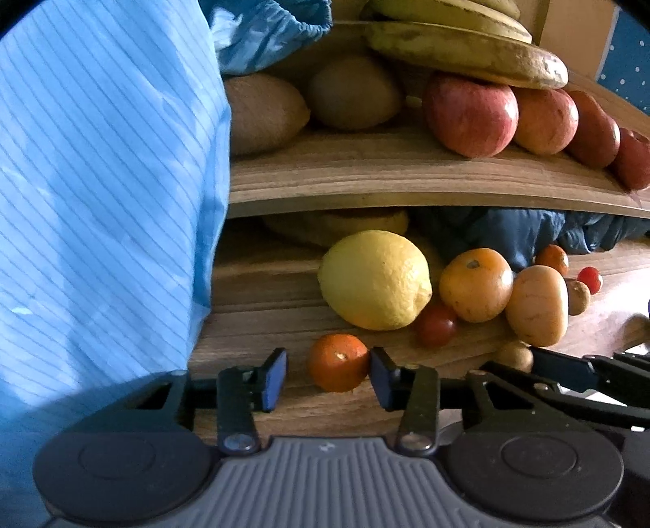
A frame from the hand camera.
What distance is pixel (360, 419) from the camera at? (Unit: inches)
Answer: Around 5.7 in
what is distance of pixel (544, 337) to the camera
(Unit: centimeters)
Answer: Around 14.1 cm
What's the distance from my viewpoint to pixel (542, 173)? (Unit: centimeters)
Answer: Around 16.2 cm
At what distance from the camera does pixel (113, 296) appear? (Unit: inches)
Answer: Around 3.6 in
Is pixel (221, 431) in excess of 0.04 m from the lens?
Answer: Yes
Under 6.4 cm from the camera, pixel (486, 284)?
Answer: No
